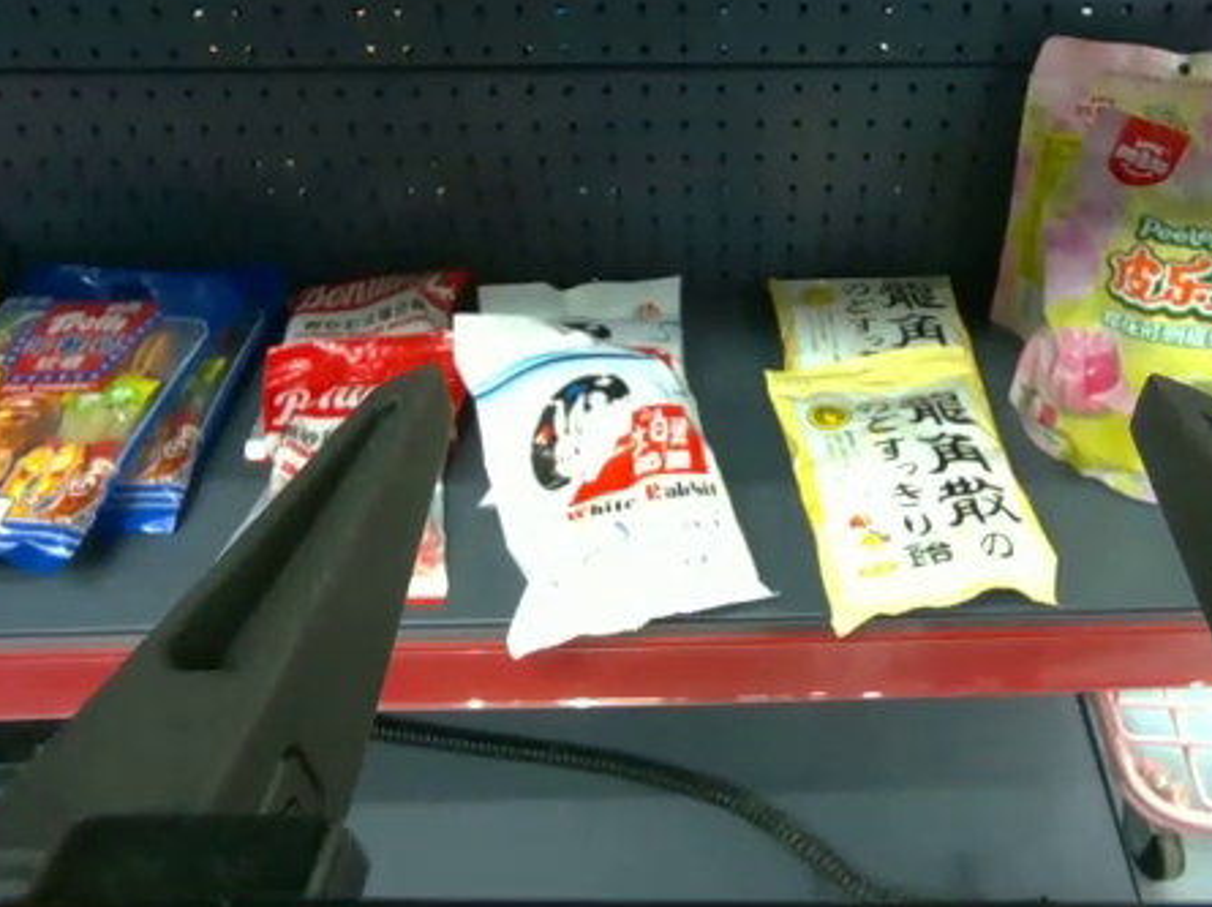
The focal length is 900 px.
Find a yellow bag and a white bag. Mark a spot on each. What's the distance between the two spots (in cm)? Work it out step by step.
Yellow bag: pixel (911, 480), depth ≈ 48.6 cm
White bag: pixel (597, 467), depth ≈ 46.2 cm
Offset in the image plane ≈ 16.6 cm
Depth offset = 48.6 - 46.2 = 2.4 cm
Distance = sqrt(offset in the image plane^2 + depth offset^2) = sqrt(16.6^2 + 2.4^2) = 16.8 cm
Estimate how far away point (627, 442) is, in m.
0.463
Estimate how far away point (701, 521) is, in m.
0.450
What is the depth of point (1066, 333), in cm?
49.4
